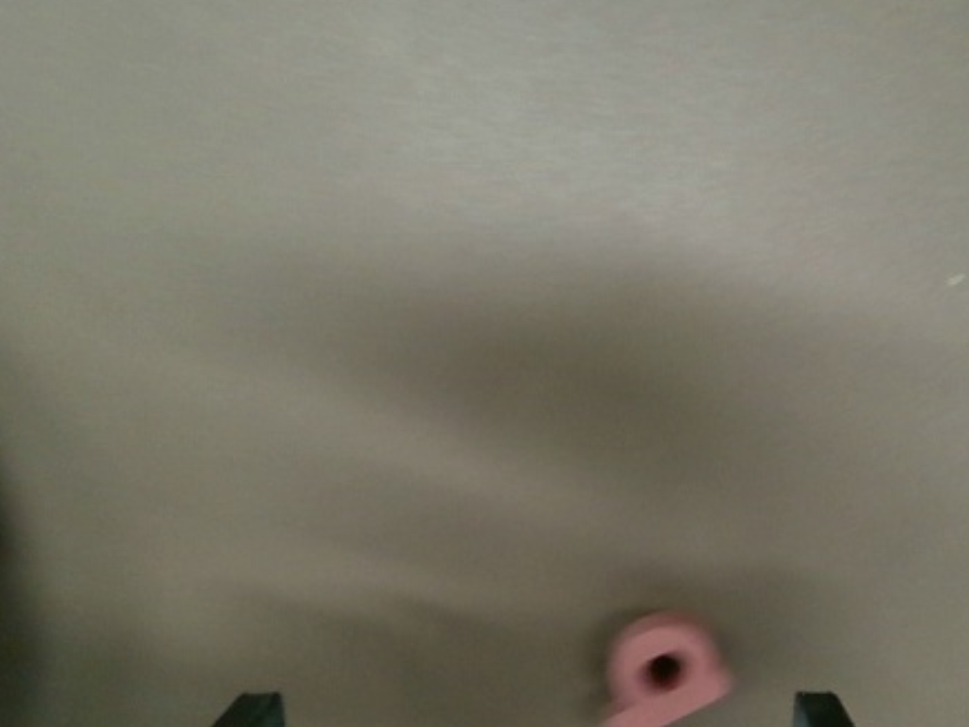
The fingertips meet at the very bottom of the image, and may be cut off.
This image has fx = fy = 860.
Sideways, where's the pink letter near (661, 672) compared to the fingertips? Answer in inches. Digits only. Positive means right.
1.1
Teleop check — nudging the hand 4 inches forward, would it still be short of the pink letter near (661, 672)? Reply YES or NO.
NO
